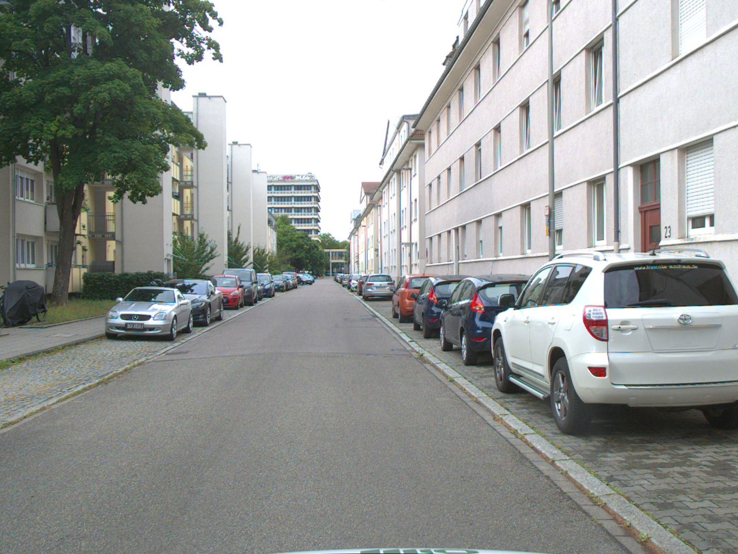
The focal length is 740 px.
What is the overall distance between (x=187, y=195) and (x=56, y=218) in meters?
35.5

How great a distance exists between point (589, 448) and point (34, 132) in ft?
77.3

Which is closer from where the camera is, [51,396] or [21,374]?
[51,396]

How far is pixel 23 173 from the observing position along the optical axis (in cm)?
3289

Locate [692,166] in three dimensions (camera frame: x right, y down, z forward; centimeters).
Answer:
(557, -181, 1275)

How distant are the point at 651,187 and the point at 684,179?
6.83 feet

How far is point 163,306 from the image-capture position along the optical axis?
19.4 meters

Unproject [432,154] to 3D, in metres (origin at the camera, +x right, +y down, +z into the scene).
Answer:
(3.69, -6.72, 42.72)

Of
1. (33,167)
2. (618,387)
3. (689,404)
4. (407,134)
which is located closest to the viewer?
(618,387)

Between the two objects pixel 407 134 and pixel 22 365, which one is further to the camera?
pixel 407 134

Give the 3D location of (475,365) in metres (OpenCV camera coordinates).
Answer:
(1.78, 1.41, 12.41)

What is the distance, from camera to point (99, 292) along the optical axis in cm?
3578

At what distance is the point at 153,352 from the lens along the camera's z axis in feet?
54.7

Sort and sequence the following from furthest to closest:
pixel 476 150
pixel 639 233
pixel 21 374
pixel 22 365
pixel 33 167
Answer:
pixel 33 167 → pixel 476 150 → pixel 639 233 → pixel 22 365 → pixel 21 374

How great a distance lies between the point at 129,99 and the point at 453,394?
19553mm

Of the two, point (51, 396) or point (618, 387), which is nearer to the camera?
point (618, 387)

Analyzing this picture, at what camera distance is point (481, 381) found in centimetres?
1056

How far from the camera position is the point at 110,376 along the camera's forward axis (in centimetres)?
1227

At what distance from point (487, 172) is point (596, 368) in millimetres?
22561

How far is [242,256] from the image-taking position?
74747mm

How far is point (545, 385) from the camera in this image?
27.4 ft

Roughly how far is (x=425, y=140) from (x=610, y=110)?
3003 cm

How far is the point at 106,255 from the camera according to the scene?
4414 centimetres
